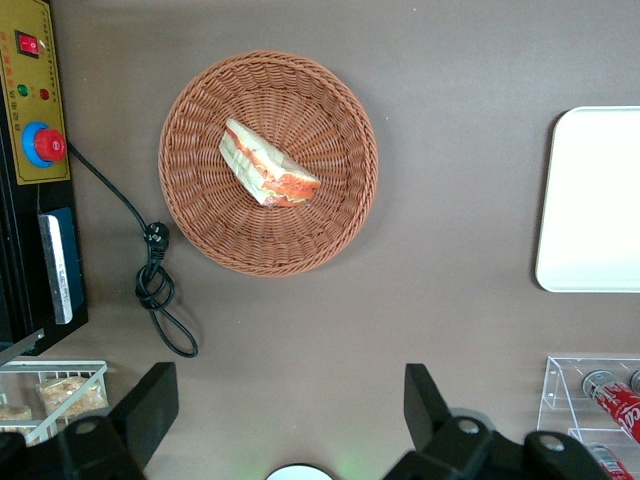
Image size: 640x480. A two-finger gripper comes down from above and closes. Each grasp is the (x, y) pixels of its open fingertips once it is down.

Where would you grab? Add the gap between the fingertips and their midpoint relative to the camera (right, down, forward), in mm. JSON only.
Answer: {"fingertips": [[133, 275], [180, 275]], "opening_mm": 76, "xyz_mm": [-260, 48, 606]}

